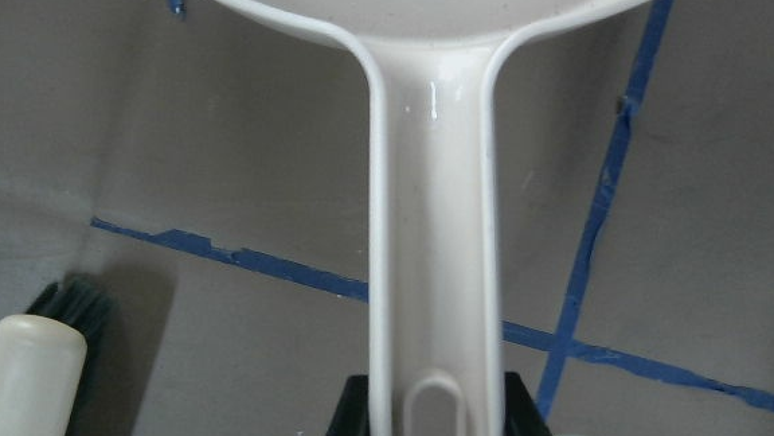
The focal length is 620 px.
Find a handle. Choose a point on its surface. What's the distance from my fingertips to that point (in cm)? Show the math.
Where the fingertips would meet: pixel (429, 412), depth ≈ 16.0 cm
Handle: pixel (436, 380), depth ≈ 15.3 cm
Ahead = object depth - fingertip depth = 15.3 - 16.0 = -0.7 cm
Right of the fingertips ≈ 0.1 cm
Down from the fingertips ≈ -1.1 cm
Total distance = √(ahead² + right² + down²) = √((-0.7)² + 0.1² + (-1.1)²) = 1.3 cm
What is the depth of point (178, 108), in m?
0.310
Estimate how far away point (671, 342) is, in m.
0.333
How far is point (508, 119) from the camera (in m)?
0.318
